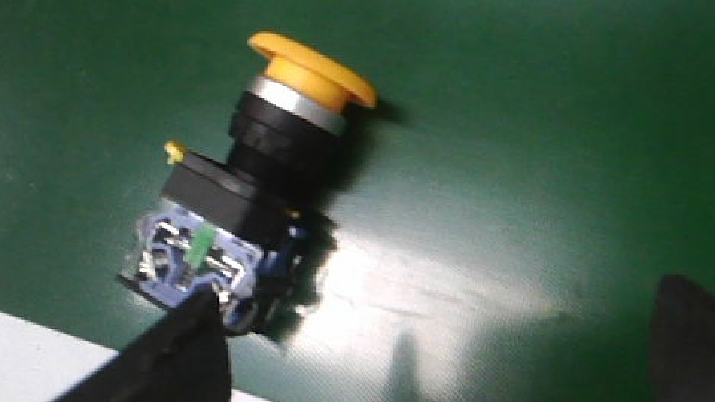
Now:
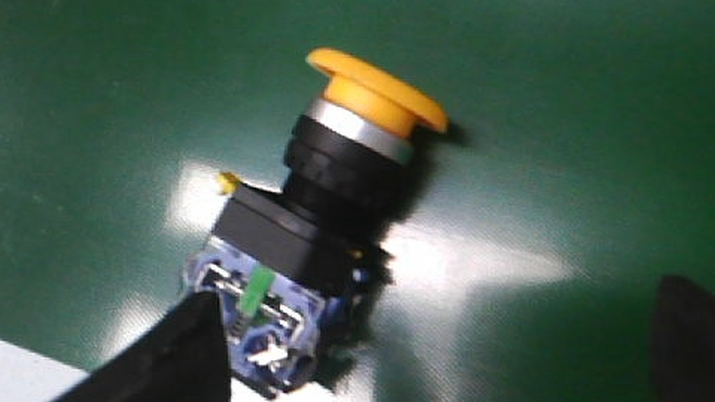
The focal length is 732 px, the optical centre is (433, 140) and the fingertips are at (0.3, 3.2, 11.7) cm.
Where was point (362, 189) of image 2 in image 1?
[297, 155]
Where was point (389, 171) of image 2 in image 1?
[323, 140]
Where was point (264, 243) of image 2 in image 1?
[208, 202]
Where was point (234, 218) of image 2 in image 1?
[181, 181]
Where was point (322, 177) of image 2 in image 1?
[260, 144]
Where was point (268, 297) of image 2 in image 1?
[212, 249]
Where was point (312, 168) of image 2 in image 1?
[251, 136]
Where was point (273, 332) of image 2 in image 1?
[216, 280]
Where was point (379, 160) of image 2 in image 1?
[313, 129]
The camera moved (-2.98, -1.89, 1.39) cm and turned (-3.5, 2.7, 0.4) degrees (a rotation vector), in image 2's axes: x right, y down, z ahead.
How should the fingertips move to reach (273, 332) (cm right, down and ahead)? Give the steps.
Same point in image 1: (216, 280)
Lens distortion: small
With the camera's turn undone = (216, 280) rotated by (3.5, -2.7, -0.4) degrees = (181, 238)
Disparity in y = 238 - 332 = -94 px
Pixels from centre = 238 - 140 = 98 px
Depth = (focal length × move down - pixels from centre × move ahead) / disparity = (732 × (-1.89) - 98 × 1.39) / (-94) = (-1383.48 - 136.22) / (-94) = -1519.7 / (-94) = 16.2 cm
Right of the camera = (x - centre x) × depth / focal length = (273 - 433) × 16.2 / 732 = -3.5 cm
Down from the camera = (y - centre y) × depth / focal length = (332 - 140) × 16.2 / 732 = 4.2 cm
Offset = (right, down, depth) - fingertips = (-3.5, 4.2, 16.2) - (0.3, 3.2, 11.7) = (-3.8, 1.0, 4.5) cm
Is that point where the fingertips would close? no
